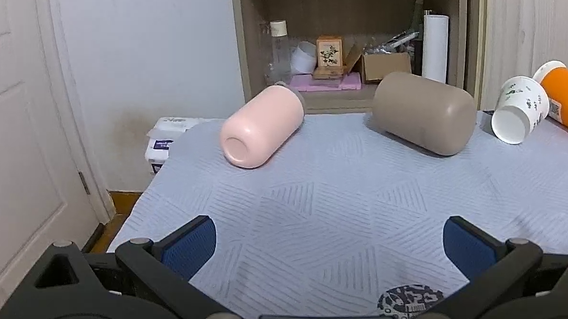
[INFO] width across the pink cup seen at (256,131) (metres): 0.06
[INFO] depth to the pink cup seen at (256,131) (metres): 0.35
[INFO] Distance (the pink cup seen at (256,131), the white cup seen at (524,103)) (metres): 0.31
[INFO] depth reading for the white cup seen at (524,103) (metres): 0.37
